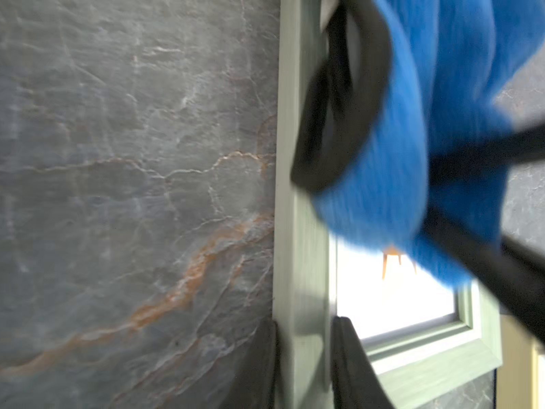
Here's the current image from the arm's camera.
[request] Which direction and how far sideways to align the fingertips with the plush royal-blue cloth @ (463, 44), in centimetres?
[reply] 5.5 cm right, roughly.
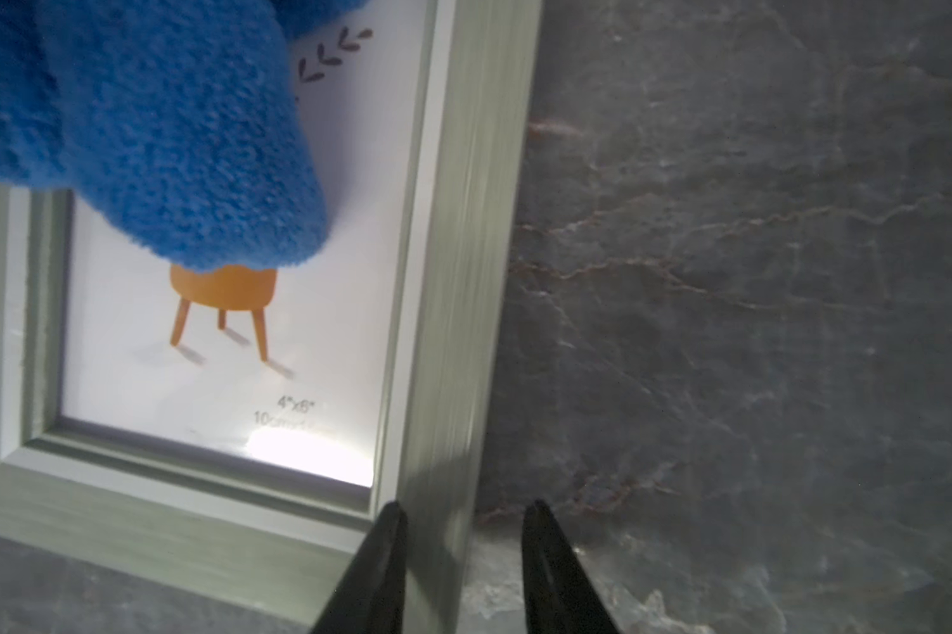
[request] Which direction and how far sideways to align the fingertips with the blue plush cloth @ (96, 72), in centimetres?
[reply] 6.3 cm left, roughly.
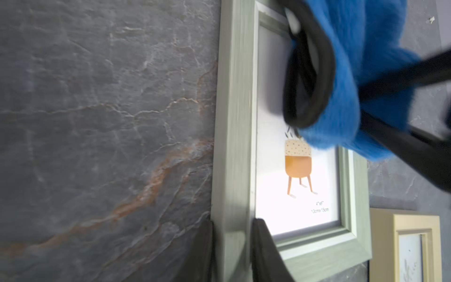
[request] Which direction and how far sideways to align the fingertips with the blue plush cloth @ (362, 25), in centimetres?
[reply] 7.7 cm right, roughly.
